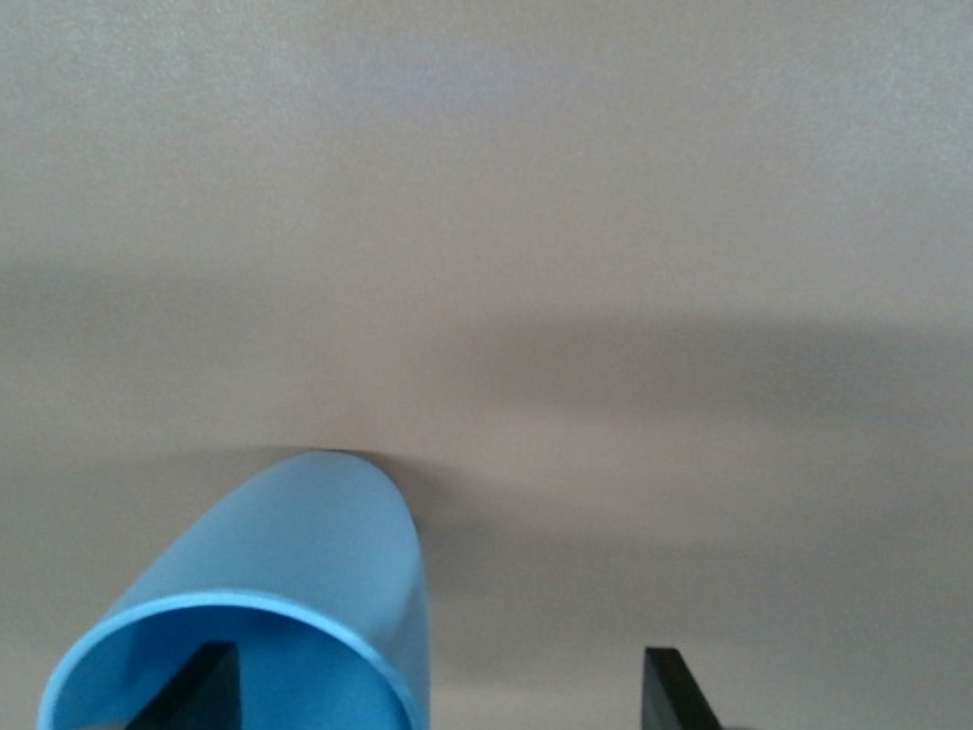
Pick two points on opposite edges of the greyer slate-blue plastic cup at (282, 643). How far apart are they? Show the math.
True size ≈ 7.0 cm
Edge pixels: (75, 643), (427, 643)
Size in pixels = 427 - 75 = 352 px
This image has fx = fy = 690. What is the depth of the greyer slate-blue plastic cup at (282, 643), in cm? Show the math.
Distance = focal length × true size / size in pixels = 690 × 7.0 / 352 = 13.7 cm
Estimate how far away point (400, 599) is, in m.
0.158
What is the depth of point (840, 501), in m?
0.236
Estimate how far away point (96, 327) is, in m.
0.218
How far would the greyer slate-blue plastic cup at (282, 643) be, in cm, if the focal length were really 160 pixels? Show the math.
Distance = focal length × true size / size in pixels = 160 × 7.0 / 352 = 3.2 cm
